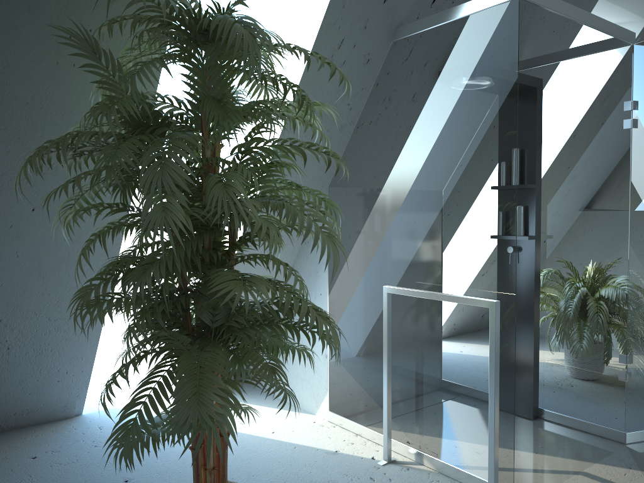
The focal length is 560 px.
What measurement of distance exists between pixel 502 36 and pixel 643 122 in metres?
0.89

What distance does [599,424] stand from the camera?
3015mm

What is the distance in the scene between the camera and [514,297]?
2.26m

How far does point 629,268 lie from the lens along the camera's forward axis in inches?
113

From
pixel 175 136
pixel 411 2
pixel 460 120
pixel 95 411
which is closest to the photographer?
pixel 175 136

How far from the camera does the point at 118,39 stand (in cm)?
209

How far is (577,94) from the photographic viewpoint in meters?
3.05

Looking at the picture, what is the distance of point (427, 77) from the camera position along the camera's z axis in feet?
8.46

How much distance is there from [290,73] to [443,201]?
3.14 feet

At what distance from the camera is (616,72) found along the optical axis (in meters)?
2.88

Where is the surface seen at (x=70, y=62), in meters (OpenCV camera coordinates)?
(-0.93, -0.66, 2.05)

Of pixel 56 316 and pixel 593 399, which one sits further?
pixel 593 399

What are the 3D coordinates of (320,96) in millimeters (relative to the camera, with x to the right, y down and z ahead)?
(-8, -715, 2751)

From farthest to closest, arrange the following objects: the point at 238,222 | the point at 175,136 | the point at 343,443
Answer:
the point at 343,443
the point at 175,136
the point at 238,222

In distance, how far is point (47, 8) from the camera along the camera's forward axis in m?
1.91

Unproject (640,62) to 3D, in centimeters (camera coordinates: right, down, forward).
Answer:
(153, -86, 268)

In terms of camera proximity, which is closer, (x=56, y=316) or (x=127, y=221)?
(x=127, y=221)

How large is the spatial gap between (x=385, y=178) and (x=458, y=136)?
0.48 metres

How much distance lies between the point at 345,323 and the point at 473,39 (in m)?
1.59

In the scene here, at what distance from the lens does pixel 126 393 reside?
3703mm

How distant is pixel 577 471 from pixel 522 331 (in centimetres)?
88

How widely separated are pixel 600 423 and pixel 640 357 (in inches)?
22.8

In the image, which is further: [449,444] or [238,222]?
[449,444]
